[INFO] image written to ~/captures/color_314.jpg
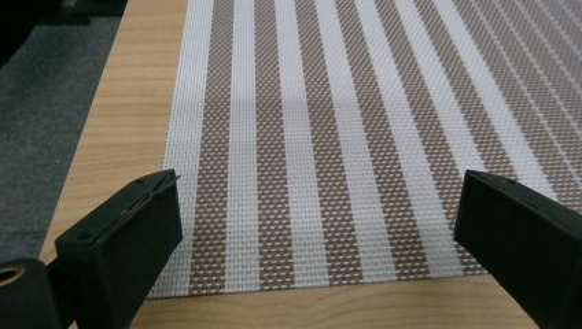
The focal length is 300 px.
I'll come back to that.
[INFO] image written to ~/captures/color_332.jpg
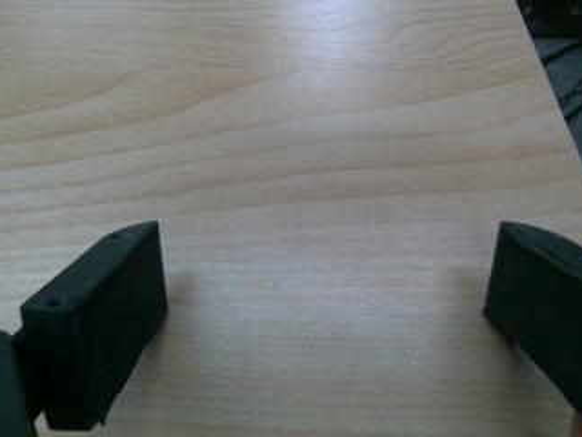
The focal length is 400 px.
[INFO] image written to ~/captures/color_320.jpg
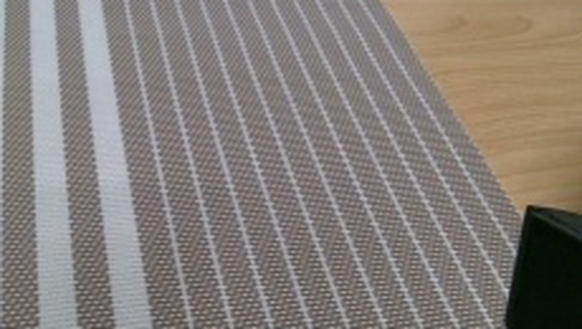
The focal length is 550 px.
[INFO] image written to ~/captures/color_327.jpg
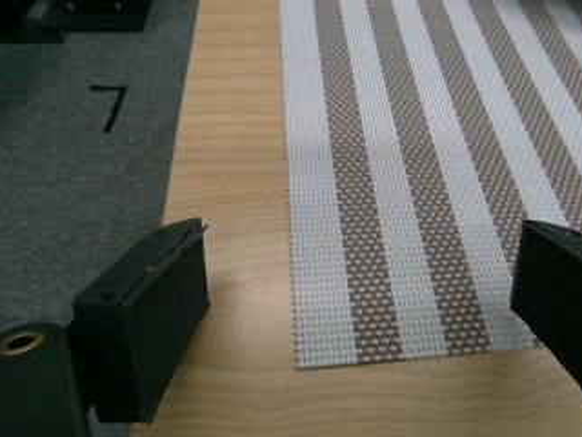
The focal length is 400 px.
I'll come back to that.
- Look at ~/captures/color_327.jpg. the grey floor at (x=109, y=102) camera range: 1047 mm
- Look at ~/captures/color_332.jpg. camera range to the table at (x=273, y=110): 132 mm
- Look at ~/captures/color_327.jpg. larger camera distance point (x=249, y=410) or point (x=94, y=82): point (x=94, y=82)
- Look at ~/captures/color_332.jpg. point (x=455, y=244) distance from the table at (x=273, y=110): 71 mm
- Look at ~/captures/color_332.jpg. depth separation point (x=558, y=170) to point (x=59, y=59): 25 mm
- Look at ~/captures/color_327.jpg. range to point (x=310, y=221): 115 mm
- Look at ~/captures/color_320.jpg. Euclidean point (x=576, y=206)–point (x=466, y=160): 47 mm
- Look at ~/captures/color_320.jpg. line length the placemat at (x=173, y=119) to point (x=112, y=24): 67 mm
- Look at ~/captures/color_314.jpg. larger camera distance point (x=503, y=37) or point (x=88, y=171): point (x=503, y=37)
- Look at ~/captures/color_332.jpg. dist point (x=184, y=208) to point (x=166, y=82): 52 mm
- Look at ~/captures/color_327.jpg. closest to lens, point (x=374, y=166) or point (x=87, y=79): point (x=374, y=166)
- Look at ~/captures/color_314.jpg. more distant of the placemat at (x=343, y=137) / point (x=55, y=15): point (x=55, y=15)
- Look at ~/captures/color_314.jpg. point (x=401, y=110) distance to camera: 131 mm
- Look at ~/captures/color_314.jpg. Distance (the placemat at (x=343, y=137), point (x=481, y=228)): 60 mm
